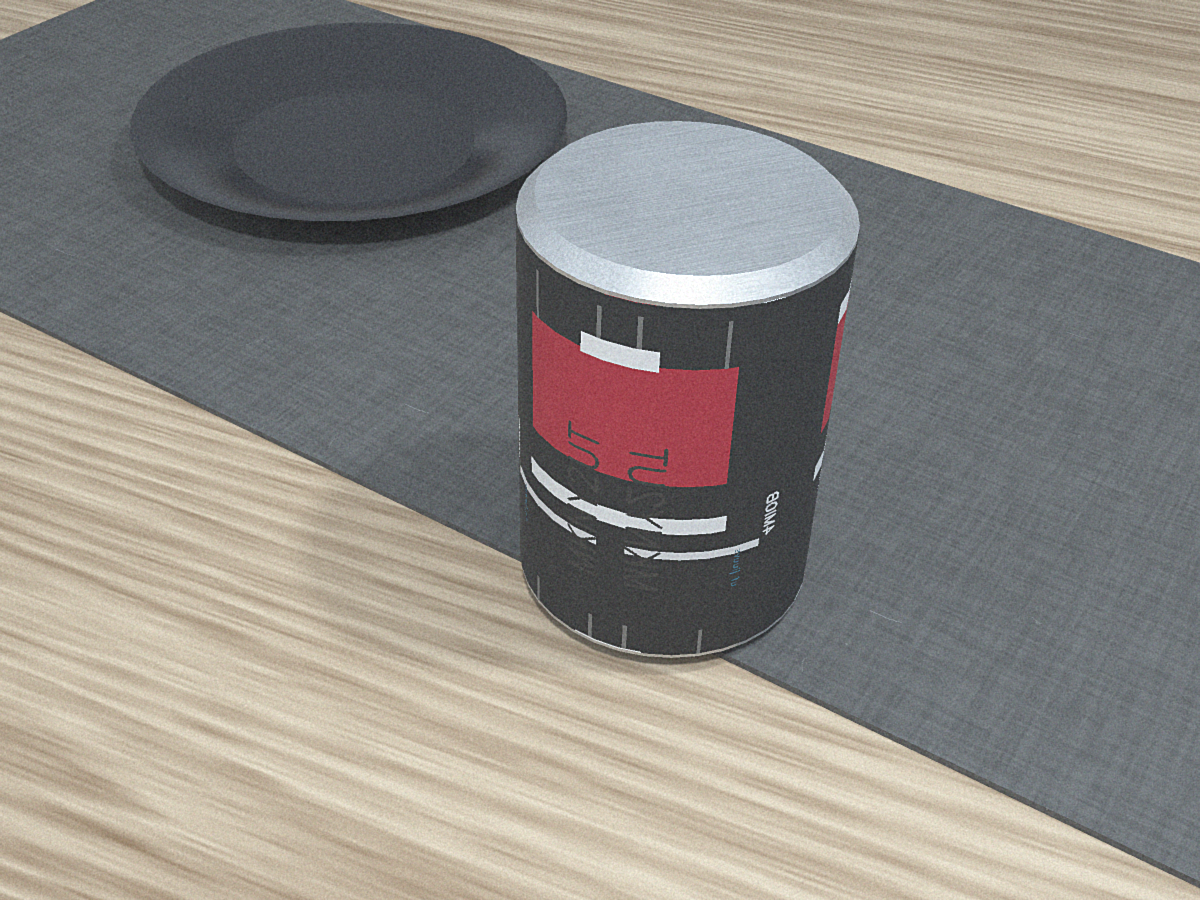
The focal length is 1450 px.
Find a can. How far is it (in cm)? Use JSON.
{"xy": [675, 379], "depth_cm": 29.7}
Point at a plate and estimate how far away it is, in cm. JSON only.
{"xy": [348, 121], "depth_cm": 55.9}
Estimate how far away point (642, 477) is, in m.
0.315
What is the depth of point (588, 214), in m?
0.303
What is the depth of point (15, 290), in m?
0.471
